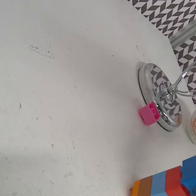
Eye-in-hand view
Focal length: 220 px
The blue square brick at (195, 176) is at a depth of 23.2 cm.
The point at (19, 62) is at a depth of 24.0 cm.
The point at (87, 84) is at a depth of 32.3 cm.
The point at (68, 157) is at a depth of 23.2 cm.
